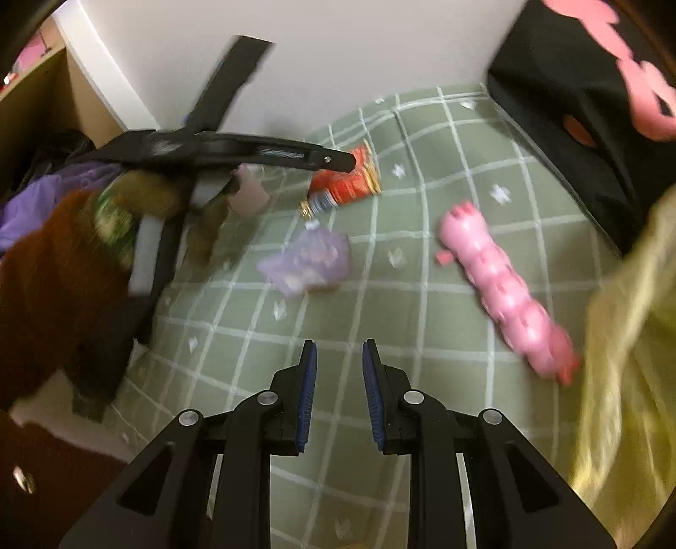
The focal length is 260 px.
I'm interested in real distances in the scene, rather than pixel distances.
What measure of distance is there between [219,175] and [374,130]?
0.581ft

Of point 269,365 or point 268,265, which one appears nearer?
point 269,365

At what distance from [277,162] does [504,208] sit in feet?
0.55

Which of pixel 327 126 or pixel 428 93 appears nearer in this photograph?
pixel 428 93

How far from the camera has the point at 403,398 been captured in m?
0.08

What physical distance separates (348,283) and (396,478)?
147 mm

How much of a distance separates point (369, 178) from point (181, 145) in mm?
170

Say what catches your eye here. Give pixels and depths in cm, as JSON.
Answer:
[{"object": "pink segmented plastic toy", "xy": [502, 287], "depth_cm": 13.8}, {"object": "purple wrapper", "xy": [311, 262], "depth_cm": 23.5}]

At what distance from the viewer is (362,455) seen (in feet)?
0.44

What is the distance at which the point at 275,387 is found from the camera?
0.284 ft

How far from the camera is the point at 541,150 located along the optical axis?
0.429ft

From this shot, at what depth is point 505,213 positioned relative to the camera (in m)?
0.16

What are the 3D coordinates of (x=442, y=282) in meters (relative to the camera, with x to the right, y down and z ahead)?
(0.076, 0.000, 0.178)

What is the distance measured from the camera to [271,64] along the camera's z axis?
0.736 feet

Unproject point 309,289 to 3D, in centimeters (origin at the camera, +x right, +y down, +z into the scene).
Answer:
(-2.4, 0.6, 21.9)

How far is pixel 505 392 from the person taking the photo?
12.4 centimetres

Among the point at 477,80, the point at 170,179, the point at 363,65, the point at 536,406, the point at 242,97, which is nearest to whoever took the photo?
the point at 536,406

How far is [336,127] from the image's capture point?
0.929ft
